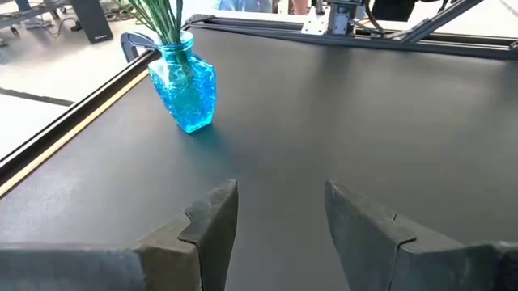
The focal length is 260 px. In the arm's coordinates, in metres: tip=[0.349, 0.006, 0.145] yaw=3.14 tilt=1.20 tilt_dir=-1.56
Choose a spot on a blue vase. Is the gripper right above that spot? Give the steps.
Blue vase: pixel (185, 87)
Where the gripper would land: below the picture
Error right in the picture: about -0.109 m
Error up in the picture: about 0.232 m
Picture right, in the arm's axes = (cos(yaw), sin(yaw)) = (cos(3.14), sin(3.14)) = (-1.000, 0.002)
Picture up, in the arm's axes = (-sin(yaw), cos(yaw)) = (-0.002, -1.000)
Move = error right * picture right + error up * picture up = -0.109 * (-1.000, 0.002) + 0.232 * (-0.002, -1.000) = (0.109, -0.232) m
Target = tip + move = (0.349, 0.006) + (0.109, -0.232) = (0.458, -0.226) m
Distance to move = sqrt(0.109^2 + (-0.232)^2) = 0.256 m
Lined up (within 0.02 m)? 0.256 >= 0.02, so no
